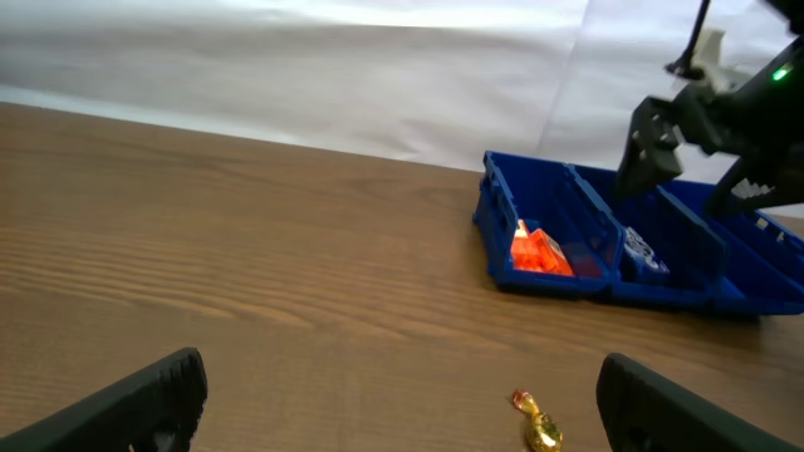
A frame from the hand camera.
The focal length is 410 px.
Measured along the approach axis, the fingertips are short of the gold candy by one hundred eight millimetres.
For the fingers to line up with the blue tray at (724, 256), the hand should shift two hundred seventy-nine millimetres right.
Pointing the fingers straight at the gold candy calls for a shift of eighty-nine millimetres right and one hundred fifty-nine millimetres down.
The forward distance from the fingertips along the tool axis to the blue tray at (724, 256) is two hundred fifty-eight millimetres.
